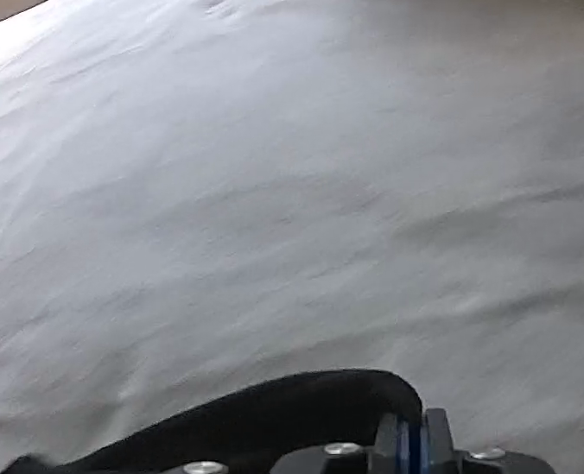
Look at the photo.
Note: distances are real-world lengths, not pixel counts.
The distance of the point at (312, 147) from the point at (479, 313) is about 16.2 centimeters.
The z-distance from the camera to the point at (479, 313) is 21.9 centimeters.
The distance from the point at (93, 473) to the point at (180, 64) is 42.3 centimeters.
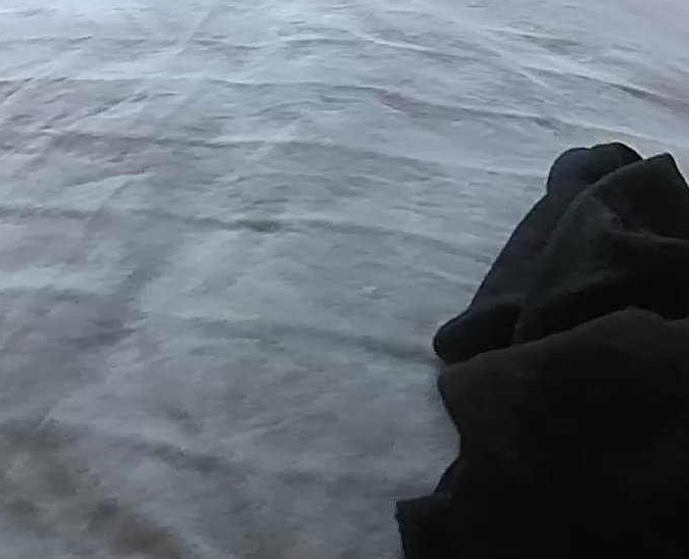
The distance of the point at (23, 145) from the point at (274, 410) is about 20.6 centimeters.
The z-distance from the camera to the point at (23, 145) is 34.6 centimeters.
The distance from the point at (627, 139) to the point at (440, 454) is 23.0 centimeters.
